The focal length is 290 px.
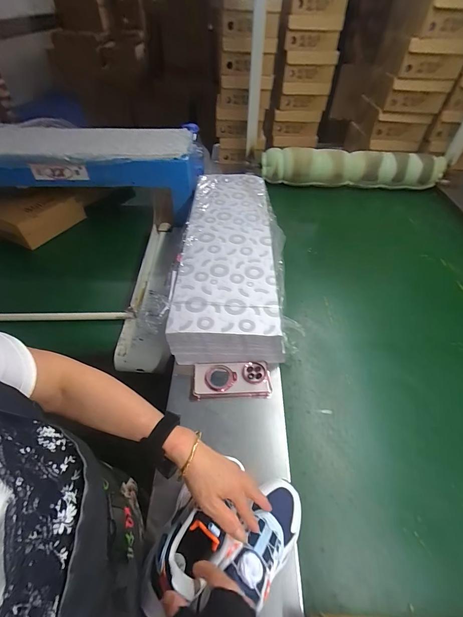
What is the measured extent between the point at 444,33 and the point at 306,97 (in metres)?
0.559

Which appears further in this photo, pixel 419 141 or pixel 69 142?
pixel 419 141

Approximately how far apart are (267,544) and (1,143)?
135.2cm

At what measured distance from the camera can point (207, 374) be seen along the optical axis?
24.16 inches

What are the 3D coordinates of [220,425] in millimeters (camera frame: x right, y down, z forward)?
(-22, 227, 562)

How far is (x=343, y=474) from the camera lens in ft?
1.784

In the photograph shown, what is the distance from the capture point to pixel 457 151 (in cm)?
125.9

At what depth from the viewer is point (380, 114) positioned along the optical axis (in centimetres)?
130.8

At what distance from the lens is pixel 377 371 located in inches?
26.71

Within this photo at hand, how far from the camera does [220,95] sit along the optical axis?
1.200 m

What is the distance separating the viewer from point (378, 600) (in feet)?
1.407

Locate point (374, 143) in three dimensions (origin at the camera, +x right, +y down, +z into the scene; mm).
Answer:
(685, -788, 1394)

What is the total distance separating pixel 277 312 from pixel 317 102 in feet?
3.811

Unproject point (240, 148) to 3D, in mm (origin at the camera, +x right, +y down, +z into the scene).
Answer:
(38, -697, 1268)

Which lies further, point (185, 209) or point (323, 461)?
point (185, 209)

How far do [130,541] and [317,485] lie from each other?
0.346 m

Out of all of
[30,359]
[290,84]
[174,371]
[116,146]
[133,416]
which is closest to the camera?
[30,359]

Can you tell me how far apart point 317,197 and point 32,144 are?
111.6cm

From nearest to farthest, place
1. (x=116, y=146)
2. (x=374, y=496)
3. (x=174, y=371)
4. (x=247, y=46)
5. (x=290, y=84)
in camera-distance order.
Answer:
(x=374, y=496) < (x=174, y=371) < (x=116, y=146) < (x=247, y=46) < (x=290, y=84)

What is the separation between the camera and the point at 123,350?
2.454ft

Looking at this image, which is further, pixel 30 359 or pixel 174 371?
pixel 174 371

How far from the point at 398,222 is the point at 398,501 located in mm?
1108

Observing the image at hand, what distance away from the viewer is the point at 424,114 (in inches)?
50.25
